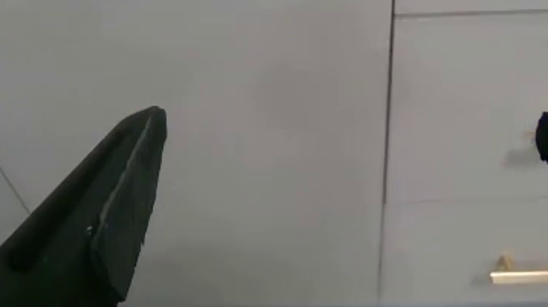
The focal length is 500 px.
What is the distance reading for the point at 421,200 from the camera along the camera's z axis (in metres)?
0.41

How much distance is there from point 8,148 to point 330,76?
0.865 feet

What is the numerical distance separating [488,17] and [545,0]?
0.04 metres

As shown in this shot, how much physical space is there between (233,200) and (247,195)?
1.4 centimetres

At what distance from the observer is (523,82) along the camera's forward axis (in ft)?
1.07

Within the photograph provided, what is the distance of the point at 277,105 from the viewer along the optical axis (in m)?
0.36

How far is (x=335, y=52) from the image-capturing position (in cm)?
32.6

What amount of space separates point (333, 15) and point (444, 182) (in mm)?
175

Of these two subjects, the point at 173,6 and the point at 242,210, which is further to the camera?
the point at 242,210

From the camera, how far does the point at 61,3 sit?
32.0cm

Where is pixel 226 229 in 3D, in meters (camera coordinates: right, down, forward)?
(-0.042, 0.069, 0.460)

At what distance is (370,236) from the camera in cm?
45.2

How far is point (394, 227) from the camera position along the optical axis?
44.1cm

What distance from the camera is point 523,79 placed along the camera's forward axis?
325 mm

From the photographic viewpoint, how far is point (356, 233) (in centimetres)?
45.1

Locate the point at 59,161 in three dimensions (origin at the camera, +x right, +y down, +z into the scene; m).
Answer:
(-0.171, 0.006, 0.418)

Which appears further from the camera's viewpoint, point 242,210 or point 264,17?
point 242,210

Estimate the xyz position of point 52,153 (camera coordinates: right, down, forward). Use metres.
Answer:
(-0.175, 0.000, 0.412)

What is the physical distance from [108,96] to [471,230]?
1.066ft

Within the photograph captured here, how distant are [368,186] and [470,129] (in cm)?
9.6
